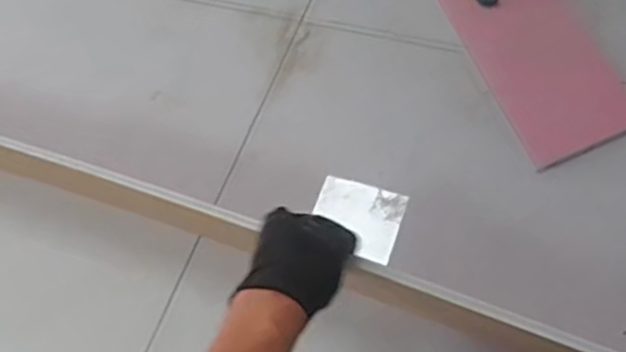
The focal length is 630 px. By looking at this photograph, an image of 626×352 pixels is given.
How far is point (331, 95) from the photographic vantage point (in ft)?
2.708

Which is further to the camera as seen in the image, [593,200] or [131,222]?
[131,222]

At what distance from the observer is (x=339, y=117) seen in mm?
808

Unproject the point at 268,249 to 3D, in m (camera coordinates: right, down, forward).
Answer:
(-0.035, 0.059, 0.540)

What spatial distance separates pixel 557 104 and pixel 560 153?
59 mm

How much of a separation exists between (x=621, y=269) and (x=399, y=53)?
1.273 feet

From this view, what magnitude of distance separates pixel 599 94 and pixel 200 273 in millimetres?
521

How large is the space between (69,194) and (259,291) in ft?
1.656

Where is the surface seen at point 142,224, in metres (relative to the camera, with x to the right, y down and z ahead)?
(-0.216, 0.058, 0.844)

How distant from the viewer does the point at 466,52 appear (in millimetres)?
805

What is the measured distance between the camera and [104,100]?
0.907 metres

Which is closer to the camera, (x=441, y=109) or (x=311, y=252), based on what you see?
(x=311, y=252)

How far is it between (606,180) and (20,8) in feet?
3.000

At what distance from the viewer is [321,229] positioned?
1.795 ft

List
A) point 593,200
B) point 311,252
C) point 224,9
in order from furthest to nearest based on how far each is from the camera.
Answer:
1. point 224,9
2. point 593,200
3. point 311,252

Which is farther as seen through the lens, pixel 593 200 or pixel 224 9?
pixel 224 9

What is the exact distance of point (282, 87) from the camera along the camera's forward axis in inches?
33.81

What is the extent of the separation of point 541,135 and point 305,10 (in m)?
0.387

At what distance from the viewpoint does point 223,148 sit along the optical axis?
2.710ft

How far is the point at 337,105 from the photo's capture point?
81.6cm

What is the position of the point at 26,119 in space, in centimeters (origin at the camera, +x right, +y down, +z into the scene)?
(-39.4, -8.3, 90.7)

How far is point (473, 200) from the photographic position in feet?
2.417

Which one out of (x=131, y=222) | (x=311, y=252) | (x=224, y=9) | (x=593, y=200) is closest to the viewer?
(x=311, y=252)
